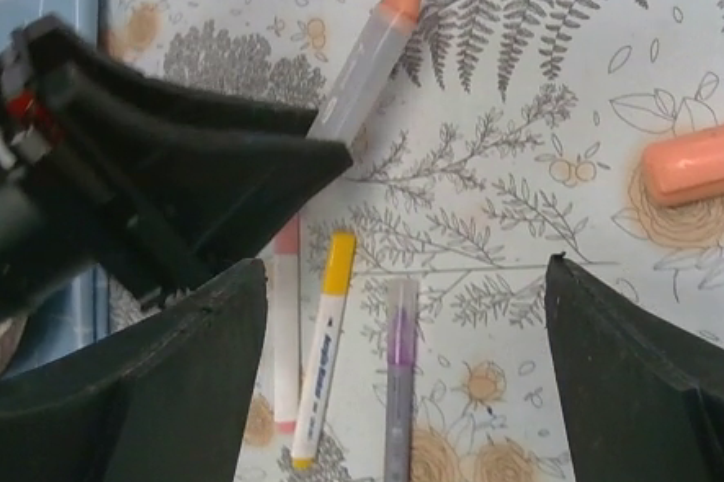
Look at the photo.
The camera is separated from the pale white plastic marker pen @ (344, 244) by 31.4cm.
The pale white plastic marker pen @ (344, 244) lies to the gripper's left.
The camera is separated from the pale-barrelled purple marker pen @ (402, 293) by 29.5cm.
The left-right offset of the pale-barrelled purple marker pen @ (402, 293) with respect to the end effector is 0.3cm to the left.
